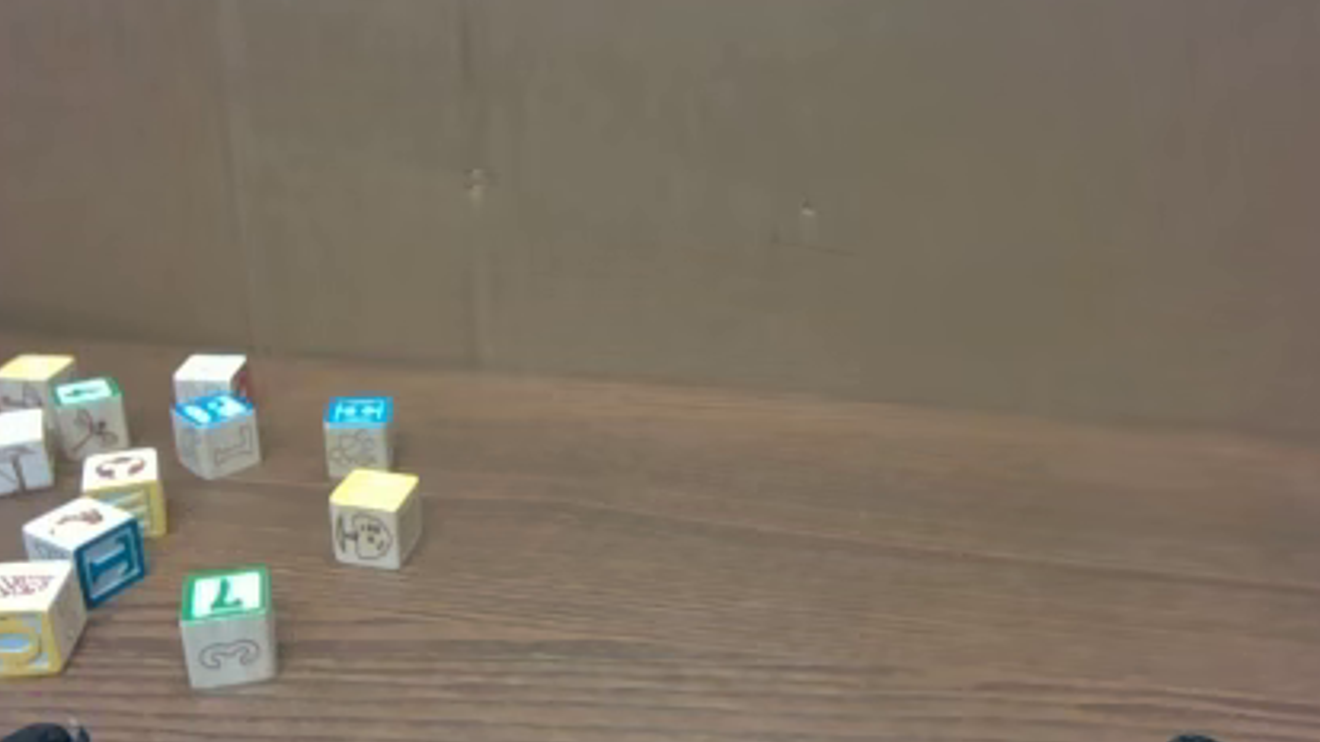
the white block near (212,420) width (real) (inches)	1.6
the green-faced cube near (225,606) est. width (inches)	1.2
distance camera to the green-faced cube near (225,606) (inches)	14.5
